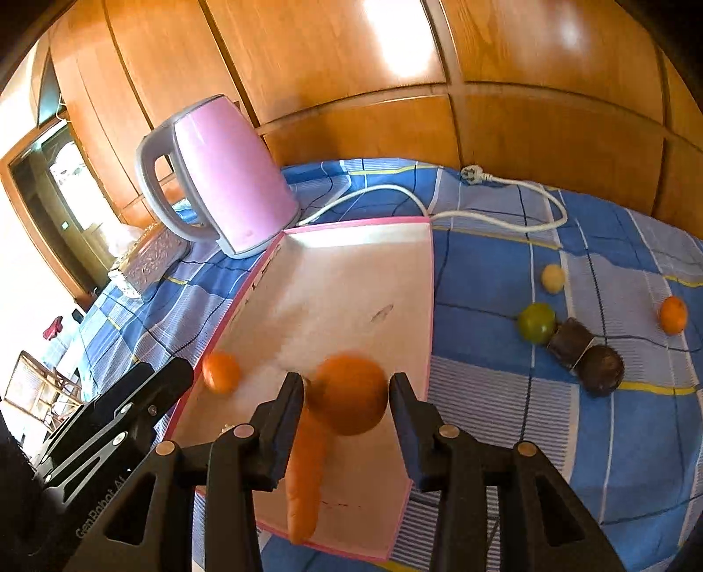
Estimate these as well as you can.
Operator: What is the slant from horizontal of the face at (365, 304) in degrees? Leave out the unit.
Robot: 2
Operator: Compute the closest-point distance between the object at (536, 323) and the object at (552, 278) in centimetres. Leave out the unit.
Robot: 4.1
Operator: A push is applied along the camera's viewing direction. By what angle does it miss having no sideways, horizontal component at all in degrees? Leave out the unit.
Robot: 48
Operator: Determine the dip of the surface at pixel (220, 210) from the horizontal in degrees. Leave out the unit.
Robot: 86
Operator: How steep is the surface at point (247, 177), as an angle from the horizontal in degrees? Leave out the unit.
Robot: 84
